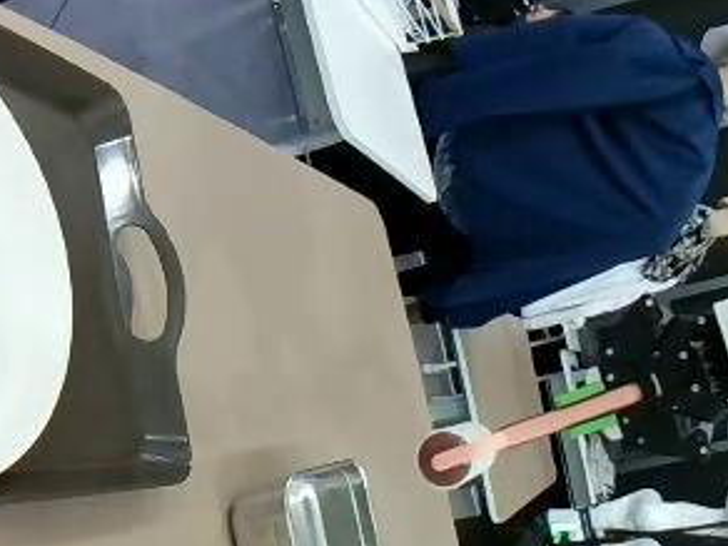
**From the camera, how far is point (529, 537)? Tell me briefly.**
Looks like 238 cm.

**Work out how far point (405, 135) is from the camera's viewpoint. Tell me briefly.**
169 cm from the camera.

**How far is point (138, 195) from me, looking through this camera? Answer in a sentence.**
I'd say 62 cm.

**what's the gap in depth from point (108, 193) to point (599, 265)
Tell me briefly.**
Looks like 141 cm.

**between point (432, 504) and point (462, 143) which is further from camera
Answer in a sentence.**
Point (462, 143) is the farther one.

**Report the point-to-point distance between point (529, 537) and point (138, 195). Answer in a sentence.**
They're about 202 cm apart.

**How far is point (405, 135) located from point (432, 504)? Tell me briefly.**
Around 77 cm, point to point.

